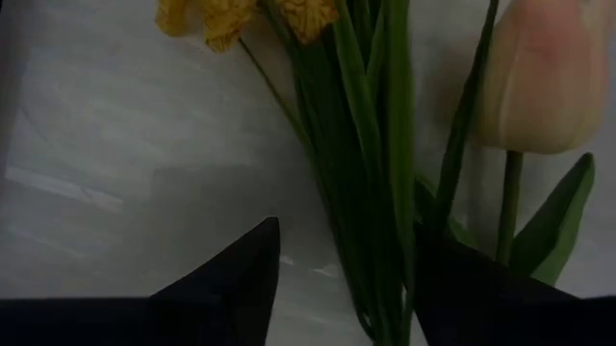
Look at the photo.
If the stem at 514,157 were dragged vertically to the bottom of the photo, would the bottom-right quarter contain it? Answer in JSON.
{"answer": "yes"}
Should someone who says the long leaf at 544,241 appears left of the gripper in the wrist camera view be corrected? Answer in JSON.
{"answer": "yes"}
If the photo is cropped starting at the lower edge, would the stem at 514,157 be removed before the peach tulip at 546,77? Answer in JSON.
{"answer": "yes"}
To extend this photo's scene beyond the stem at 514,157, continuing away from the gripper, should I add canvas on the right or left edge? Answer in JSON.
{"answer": "right"}
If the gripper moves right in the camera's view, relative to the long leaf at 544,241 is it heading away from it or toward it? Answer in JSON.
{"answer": "toward it"}
